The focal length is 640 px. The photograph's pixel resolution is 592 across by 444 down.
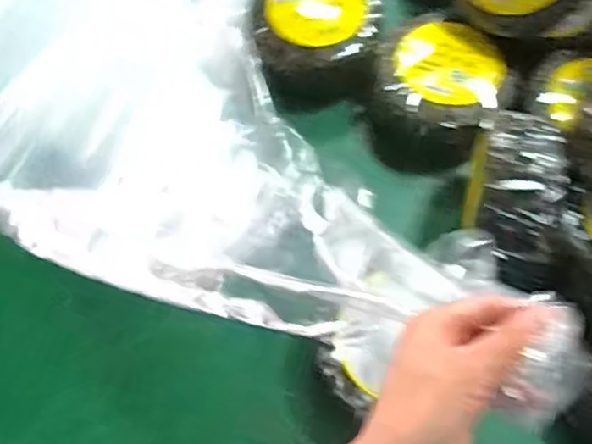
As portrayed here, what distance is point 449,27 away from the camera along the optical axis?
91.3 cm

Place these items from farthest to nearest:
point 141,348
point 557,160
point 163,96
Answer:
point 163,96
point 141,348
point 557,160

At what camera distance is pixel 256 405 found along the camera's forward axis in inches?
31.11

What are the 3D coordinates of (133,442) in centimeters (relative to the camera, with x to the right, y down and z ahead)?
(-19.7, 26.3, 80.9)

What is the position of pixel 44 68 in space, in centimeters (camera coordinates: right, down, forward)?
(-40.1, -24.7, 99.4)

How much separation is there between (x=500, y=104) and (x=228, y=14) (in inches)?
17.60

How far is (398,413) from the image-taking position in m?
0.37

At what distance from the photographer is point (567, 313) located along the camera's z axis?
1.277 feet

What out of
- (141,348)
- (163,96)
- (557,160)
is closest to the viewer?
(557,160)

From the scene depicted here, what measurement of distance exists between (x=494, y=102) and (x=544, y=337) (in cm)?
55.7

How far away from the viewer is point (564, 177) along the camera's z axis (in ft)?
2.30

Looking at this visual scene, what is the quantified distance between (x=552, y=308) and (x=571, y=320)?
0.48 inches

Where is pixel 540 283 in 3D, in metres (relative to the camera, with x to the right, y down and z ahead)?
(0.279, 0.067, 0.745)

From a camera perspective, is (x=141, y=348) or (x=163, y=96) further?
(x=163, y=96)

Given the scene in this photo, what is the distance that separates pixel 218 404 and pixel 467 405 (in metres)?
0.47

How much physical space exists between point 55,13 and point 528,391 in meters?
0.97

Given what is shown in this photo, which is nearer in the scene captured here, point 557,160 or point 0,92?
point 557,160

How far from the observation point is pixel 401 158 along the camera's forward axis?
908 millimetres

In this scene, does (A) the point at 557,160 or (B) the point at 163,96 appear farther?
(B) the point at 163,96

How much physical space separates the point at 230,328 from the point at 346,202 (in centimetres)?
23.3

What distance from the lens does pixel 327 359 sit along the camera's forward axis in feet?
2.48

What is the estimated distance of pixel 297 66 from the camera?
91.6 cm

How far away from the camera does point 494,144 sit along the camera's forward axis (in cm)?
72.2
